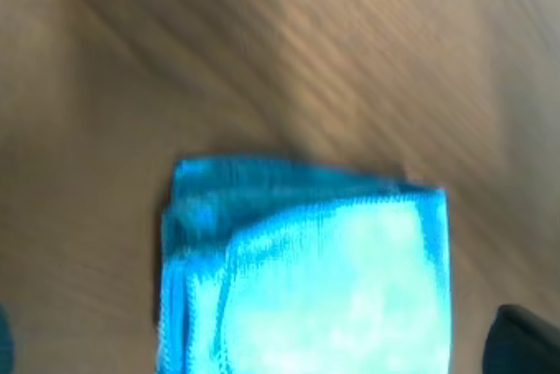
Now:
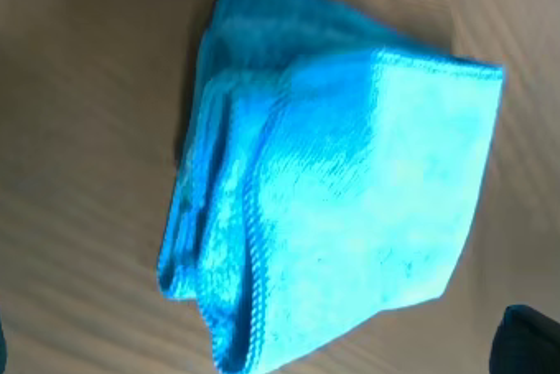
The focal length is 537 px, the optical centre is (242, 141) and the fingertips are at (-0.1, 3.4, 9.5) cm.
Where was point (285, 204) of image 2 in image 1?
[257, 355]
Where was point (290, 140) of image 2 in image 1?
[248, 300]
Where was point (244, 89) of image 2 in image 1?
[195, 266]
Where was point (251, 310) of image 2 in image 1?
out of view
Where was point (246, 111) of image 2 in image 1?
[200, 284]
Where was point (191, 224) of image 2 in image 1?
out of view
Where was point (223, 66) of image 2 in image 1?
[178, 244]
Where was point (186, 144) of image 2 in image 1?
[160, 314]
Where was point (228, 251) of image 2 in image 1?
out of view
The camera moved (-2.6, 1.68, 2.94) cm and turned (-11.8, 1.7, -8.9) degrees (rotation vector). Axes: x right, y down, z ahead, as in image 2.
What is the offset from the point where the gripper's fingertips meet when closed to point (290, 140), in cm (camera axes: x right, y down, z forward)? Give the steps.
Same point in image 1: (248, 300)
Lens distortion: small
With the camera's turn undone = (248, 300) rotated by (11.8, -1.7, 8.9) degrees = (217, 183)
Disparity in x = 217 - 290 = -73 px
Pixels from centre = 217 - 242 = -25 px
Depth = (focal length · move right - pixels from centre · move ahead) / disparity = (537 · (-2.6) - (-25) · 2.94) / (-73) = (-1396.2 - (-73.5)) / (-73) = -1322.7 / (-73) = 18.1 cm
Right of the camera = (x - centre x) · depth / focal length = (290 - 242) · 18.1 / 537 = 1.6 cm
Down from the camera = (y - centre y) · depth / focal length = (140 - 141) · 18.1 / 537 = 0.0 cm
Offset = (right, down, depth) - fingertips = (1.6, 0.0, 18.1) - (-0.1, 3.4, 9.5) = (1.7, -3.4, 8.6) cm
Between the fingers? no
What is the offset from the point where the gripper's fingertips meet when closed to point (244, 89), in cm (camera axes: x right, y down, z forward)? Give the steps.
Same point in image 1: (195, 266)
Lens distortion: small
With the camera's turn undone = (195, 266) rotated by (11.8, -1.7, 8.9) degrees = (170, 144)
Disparity in x = 170 - 244 = -74 px
Pixels from centre = 170 - 242 = -72 px
Depth = (focal length · move right - pixels from centre · move ahead) / disparity = (537 · (-2.6) - (-72) · 2.94) / (-74) = (-1396.2 - (-211.68)) / (-74) = -1184.52 / (-74) = 16.0 cm
Right of the camera = (x - centre x) · depth / focal length = (244 - 242) · 16.0 / 537 = 0.1 cm
Down from the camera = (y - centre y) · depth / focal length = (89 - 141) · 16.0 / 537 = -1.5 cm
Offset = (right, down, depth) - fingertips = (0.1, -1.5, 16.0) - (-0.1, 3.4, 9.5) = (0.2, -4.9, 6.5) cm
Between the fingers? no
